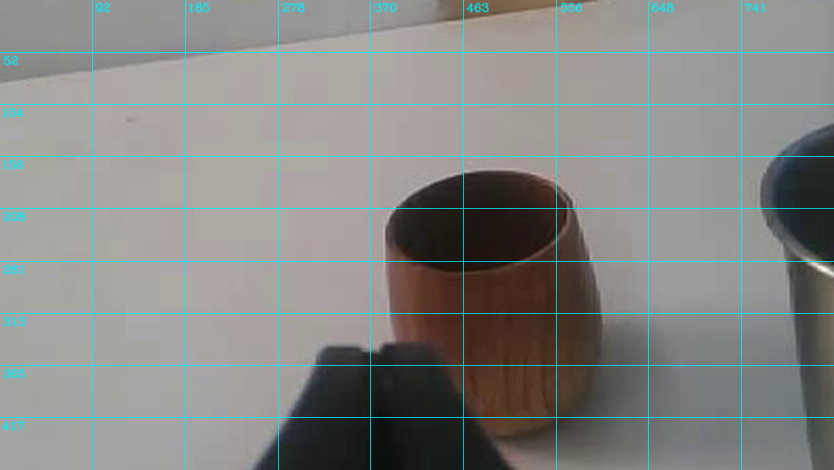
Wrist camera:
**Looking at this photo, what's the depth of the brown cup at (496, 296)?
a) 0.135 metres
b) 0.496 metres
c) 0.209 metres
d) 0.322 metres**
d) 0.322 metres

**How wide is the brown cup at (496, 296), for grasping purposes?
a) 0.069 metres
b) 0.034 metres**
a) 0.069 metres

